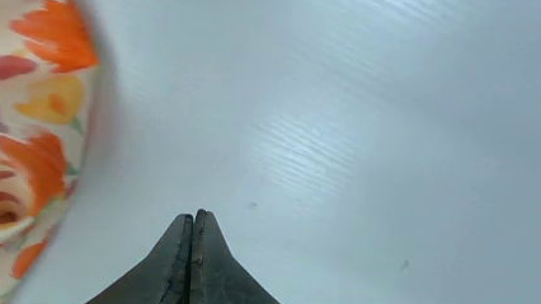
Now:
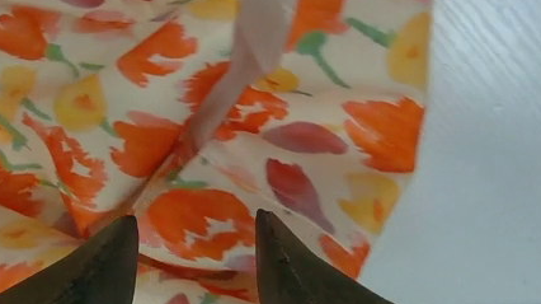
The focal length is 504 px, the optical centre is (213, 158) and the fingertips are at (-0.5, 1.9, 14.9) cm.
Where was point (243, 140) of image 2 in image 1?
out of view
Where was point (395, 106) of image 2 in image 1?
[45, 10]
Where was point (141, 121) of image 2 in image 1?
out of view
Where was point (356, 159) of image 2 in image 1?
[45, 71]
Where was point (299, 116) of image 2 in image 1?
out of view
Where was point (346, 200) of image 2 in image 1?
[21, 103]
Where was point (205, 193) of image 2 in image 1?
out of view
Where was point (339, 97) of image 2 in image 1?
out of view
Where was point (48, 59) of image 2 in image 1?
out of view
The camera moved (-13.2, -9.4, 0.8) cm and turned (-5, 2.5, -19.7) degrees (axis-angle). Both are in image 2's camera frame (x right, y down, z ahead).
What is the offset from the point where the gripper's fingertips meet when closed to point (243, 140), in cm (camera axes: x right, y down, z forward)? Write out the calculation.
Same point in image 1: out of view, so can't triangulate
Depth ≈ 22.4 cm
Right of the camera = (x − centre x) × depth ÷ focal length = (243 − 213) × 22.4 ÷ 504 = 1.3 cm
Down from the camera = (y − centre y) × depth ÷ focal length = (140 − 158) × 22.4 ÷ 504 = -0.8 cm
From the fingertips = (right, down, depth) − fingertips = (1.3, -0.8, 22.4) − (-0.5, 1.9, 14.9) = (1.8, -2.7, 7.5) cm
Between the fingers? no
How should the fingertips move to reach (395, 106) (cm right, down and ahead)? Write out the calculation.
Same point in image 1: (45, 10)
Lens distortion: small
Corrected for the turn = (45, 10) rotated by (5, -2.5, 19.7) degrees = (85, -96)
Shift in x = 85 − 395 = -310 px
Pixels from centre = 85 − 213 = -128 px
Depth = (focal length × move right − pixels from centre × move ahead) ÷ shift = (504 × (-13.2) − (-128) × 0.8) ÷ (-310) = (-6652.8 − (-102.4)) ÷ (-310) = -6550.4 ÷ (-310) = 21.1 cm
Right of the camera = (x − centre x) × depth ÷ focal length = (395 − 213) × 21.1 ÷ 504 = 7.6 cm
Down from the camera = (y − centre y) × depth ÷ focal length = (106 − 158) × 21.1 ÷ 504 = -2.2 cm
From the fingertips = (right, down, depth) − fingertips = (7.6, -2.2, 21.1) − (-0.5, 1.9, 14.9) = (8.1, -4.1, 6.2) cm
Between the fingers? no
